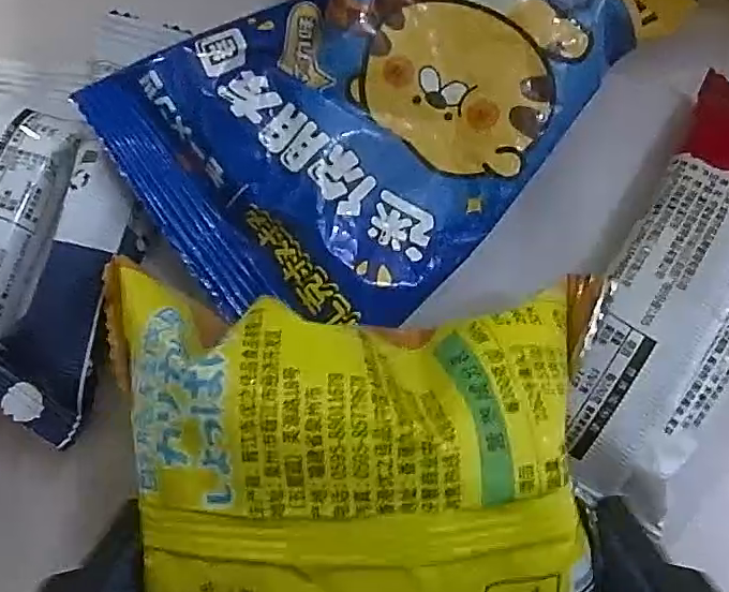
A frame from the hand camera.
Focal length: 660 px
The distance from the camera to point (652, 206) is 12.6 centimeters.
Seen from the camera, point (164, 346) lies at a depth of 9.2 centimeters.
The distance from point (190, 194) to point (578, 513) is 8.3 centimeters.
The depth of point (707, 274) is 11.6 centimeters.
Relative to the camera, point (190, 194) sits at a depth of 10.8 centimeters.
Of the two, point (269, 438) and point (59, 566), the farther is point (59, 566).
The segment joining point (707, 274) and point (269, 438) has a length of 8.7 centimeters.
Going straight from point (164, 346) to point (59, 566) covers 6.3 centimeters.
